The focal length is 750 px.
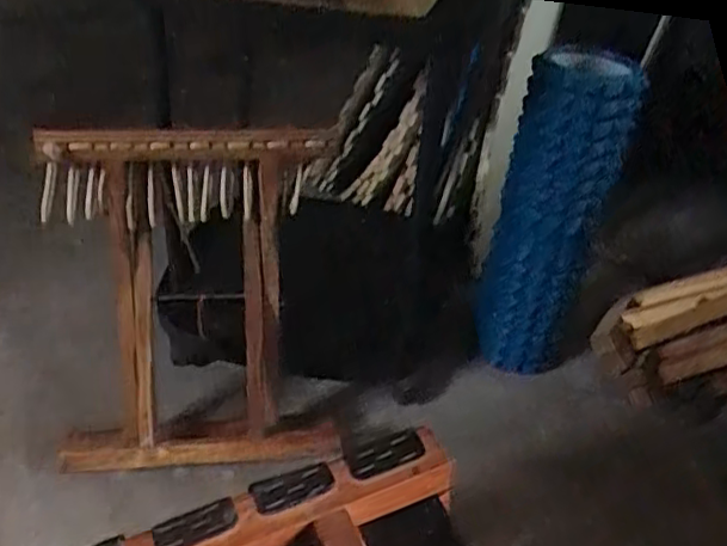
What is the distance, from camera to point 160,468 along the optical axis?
0.89m

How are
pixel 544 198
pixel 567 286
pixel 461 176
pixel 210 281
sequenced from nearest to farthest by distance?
1. pixel 210 281
2. pixel 544 198
3. pixel 567 286
4. pixel 461 176

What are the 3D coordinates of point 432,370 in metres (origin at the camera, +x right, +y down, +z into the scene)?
(0.097, 0.137, 1.053)

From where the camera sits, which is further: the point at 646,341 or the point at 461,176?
the point at 461,176

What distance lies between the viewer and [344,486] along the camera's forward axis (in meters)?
0.44

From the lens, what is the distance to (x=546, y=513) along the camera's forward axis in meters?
0.90

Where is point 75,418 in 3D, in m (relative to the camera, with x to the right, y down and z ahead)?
(-0.388, 0.196, 1.002)

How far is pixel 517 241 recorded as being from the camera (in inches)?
39.57

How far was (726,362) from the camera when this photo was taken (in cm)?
102.5

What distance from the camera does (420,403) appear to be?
102.1 centimetres

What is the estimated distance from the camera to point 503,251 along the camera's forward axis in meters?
1.02

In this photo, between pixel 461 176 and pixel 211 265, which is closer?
pixel 211 265

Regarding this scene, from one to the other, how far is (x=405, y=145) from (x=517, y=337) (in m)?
0.46

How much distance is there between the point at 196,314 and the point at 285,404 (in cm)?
18.9

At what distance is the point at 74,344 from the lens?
929mm

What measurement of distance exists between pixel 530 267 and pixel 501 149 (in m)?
0.25

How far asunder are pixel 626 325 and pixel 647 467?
0.20 m

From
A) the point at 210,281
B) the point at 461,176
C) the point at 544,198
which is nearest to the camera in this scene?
the point at 210,281

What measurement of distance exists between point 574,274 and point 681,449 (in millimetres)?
281

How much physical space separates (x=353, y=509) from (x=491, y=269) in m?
0.64

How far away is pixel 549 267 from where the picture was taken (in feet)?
3.38

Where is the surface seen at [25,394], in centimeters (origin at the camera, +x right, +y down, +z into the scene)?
(-45.5, 16.4, 100.0)

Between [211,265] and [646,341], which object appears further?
[646,341]
